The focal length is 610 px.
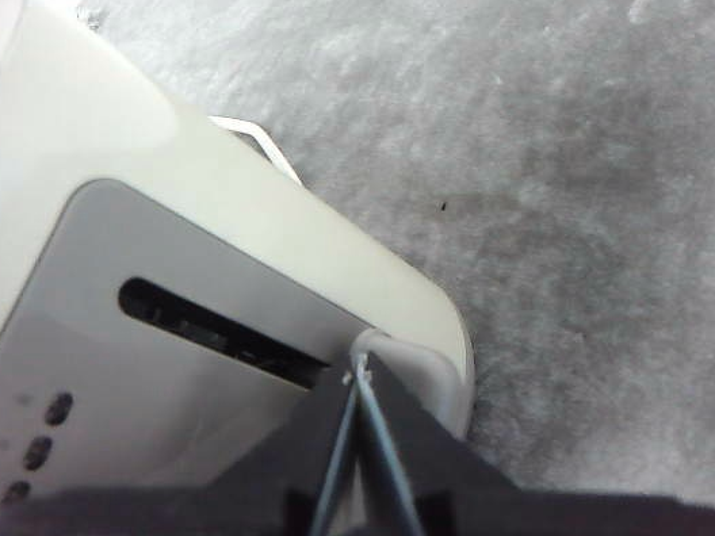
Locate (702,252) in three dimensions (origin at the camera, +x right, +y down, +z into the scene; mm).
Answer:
(105, -5, 186)

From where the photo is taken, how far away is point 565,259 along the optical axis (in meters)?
0.214

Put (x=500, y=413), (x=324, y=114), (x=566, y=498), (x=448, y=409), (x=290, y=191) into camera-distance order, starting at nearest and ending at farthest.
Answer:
(x=566, y=498)
(x=290, y=191)
(x=448, y=409)
(x=500, y=413)
(x=324, y=114)

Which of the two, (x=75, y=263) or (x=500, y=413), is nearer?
(x=75, y=263)

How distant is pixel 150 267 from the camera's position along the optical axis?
4.41 inches

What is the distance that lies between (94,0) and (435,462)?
0.866 m

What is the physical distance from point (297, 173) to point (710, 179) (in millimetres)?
208

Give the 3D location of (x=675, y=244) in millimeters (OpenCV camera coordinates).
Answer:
(100, -7, 192)

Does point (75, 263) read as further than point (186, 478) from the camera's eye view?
No

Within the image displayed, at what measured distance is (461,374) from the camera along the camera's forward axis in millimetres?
191

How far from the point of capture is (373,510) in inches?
4.33

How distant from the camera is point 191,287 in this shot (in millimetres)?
119

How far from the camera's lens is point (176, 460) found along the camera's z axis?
0.398 feet

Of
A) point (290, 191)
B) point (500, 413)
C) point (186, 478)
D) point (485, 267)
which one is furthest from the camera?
point (485, 267)

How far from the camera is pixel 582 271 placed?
8.19 inches

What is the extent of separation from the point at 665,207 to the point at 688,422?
2.73 inches

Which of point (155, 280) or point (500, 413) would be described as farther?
point (500, 413)

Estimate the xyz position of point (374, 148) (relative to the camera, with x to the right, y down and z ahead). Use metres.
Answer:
(0.009, -0.061, 0.307)

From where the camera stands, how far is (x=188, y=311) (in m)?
0.123

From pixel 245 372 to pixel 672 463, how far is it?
12.0cm

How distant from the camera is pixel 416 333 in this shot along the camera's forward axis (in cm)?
17.8

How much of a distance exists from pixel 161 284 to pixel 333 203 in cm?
20.0

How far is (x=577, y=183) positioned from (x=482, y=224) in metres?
0.039
